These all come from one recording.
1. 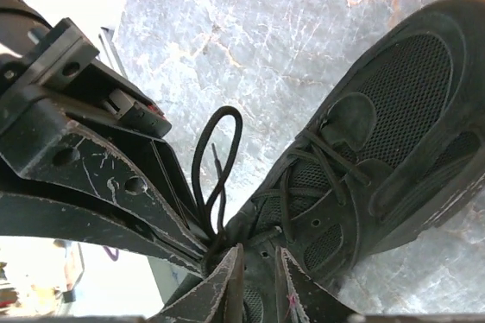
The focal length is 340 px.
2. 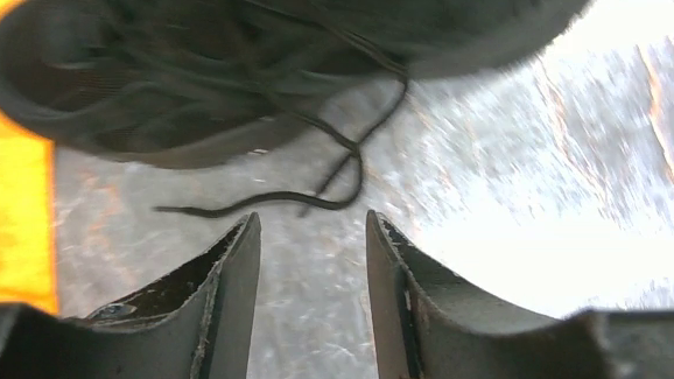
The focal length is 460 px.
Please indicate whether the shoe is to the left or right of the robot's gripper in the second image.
Left.
